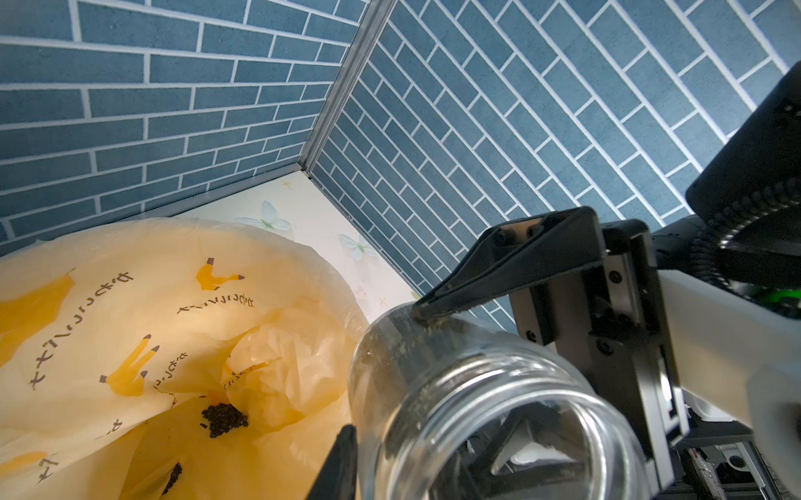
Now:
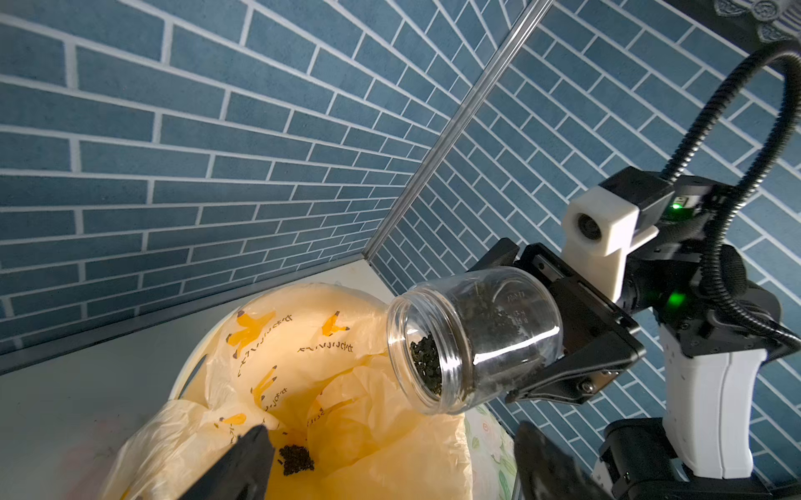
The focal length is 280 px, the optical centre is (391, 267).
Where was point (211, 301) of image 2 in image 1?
hidden
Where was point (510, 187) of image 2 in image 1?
[472, 62]
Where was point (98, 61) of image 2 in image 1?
out of view
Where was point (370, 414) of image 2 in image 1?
[287, 380]
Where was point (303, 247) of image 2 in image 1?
[204, 158]
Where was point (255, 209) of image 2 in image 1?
[77, 98]
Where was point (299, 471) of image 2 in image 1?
[230, 430]
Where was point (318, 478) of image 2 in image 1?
[248, 440]
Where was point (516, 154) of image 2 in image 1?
[483, 9]
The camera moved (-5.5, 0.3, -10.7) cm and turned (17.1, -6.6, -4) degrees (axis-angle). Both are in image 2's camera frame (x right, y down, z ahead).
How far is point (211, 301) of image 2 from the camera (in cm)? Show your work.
Same point in image 1: hidden, so can't triangulate
Depth by eye: about 55.7 cm
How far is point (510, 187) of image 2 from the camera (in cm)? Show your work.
Same point in image 1: (472, 62)
Lens distortion: small, but non-square pixels can throw off triangulation
Depth by eye: about 74.0 cm
